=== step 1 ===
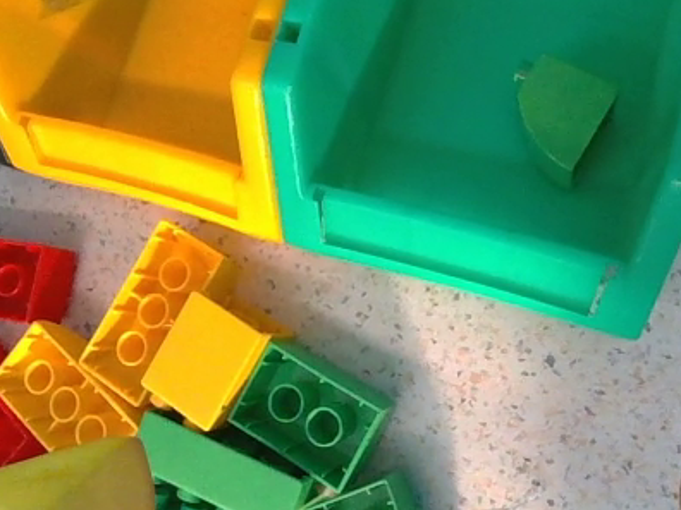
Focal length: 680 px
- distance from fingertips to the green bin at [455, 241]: 11.9 cm
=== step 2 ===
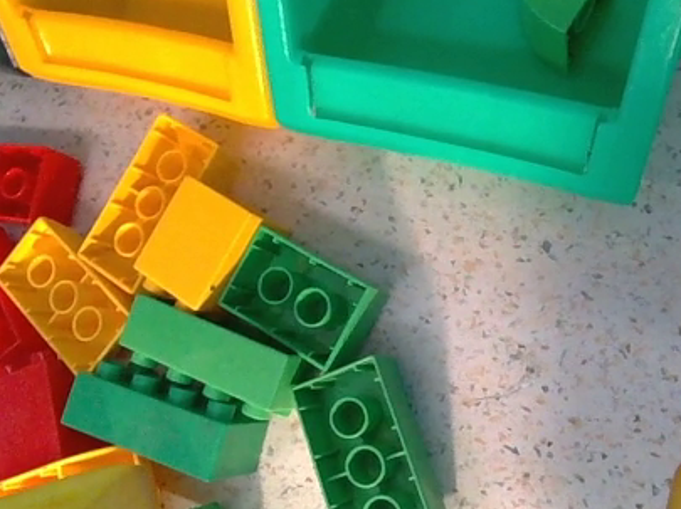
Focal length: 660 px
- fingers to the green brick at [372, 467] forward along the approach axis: 9.2 cm
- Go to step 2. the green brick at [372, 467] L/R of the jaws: Left
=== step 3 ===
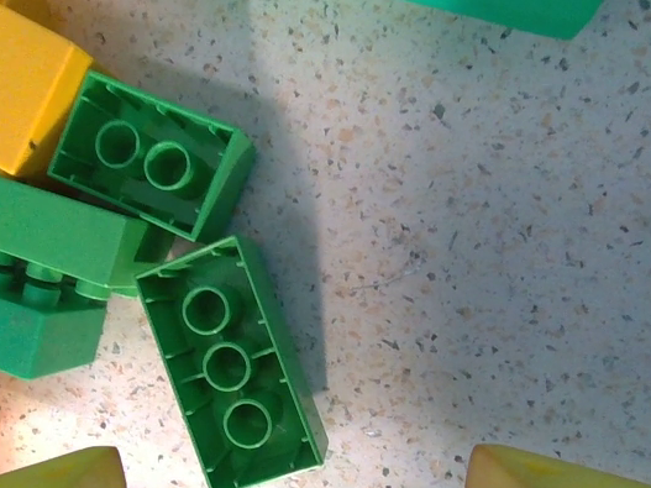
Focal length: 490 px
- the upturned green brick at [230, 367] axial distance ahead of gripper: 4.3 cm
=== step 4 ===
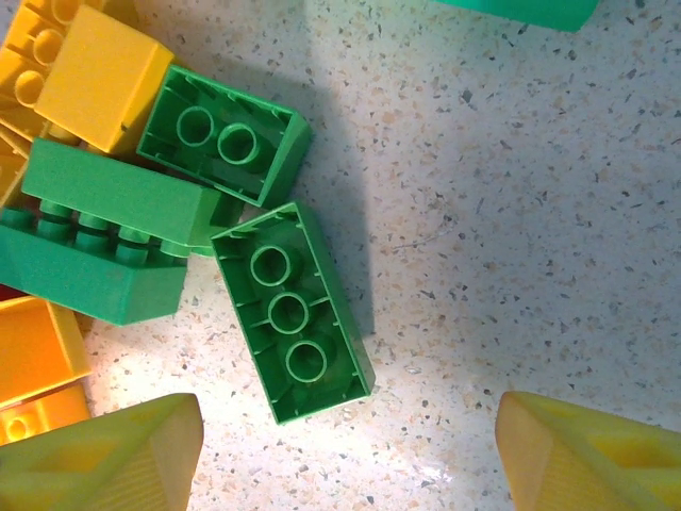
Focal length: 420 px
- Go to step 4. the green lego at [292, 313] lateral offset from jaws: Left: 1.8 cm
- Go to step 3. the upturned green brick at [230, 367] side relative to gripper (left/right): Left
